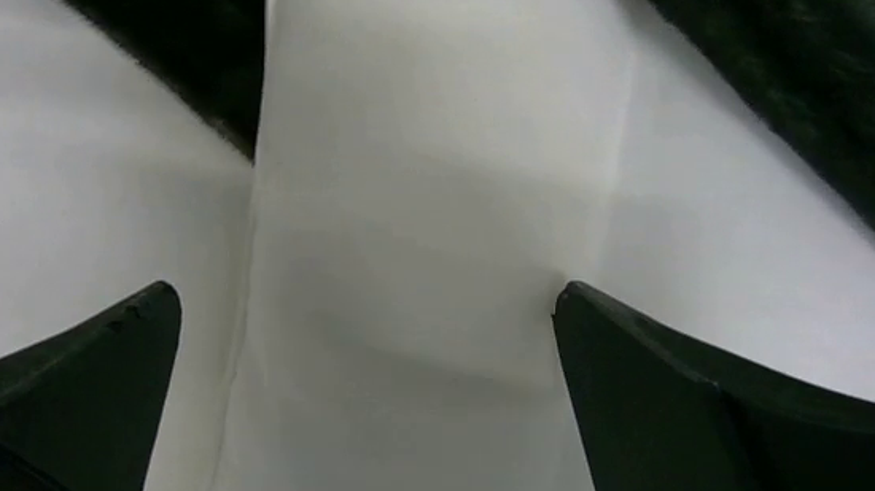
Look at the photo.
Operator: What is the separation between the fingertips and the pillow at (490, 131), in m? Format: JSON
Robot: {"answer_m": 0.051}
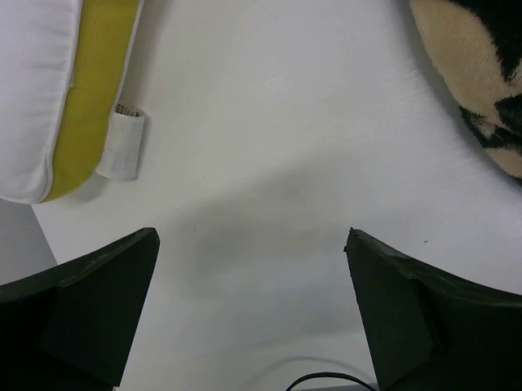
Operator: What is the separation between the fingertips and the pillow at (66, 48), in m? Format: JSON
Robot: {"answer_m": 0.147}
